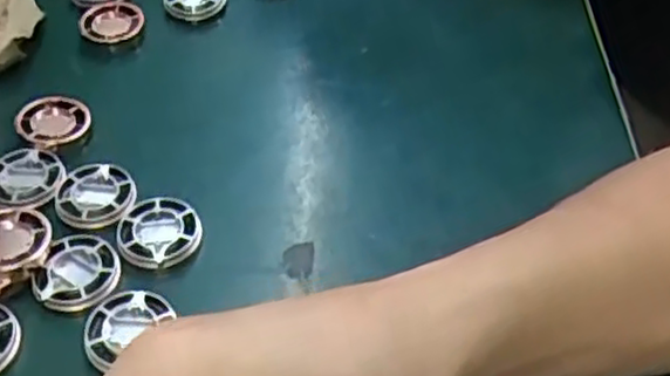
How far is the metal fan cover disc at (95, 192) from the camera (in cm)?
42.1
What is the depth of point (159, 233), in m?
0.396
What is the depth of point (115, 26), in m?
0.518
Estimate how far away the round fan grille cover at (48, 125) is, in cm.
45.2
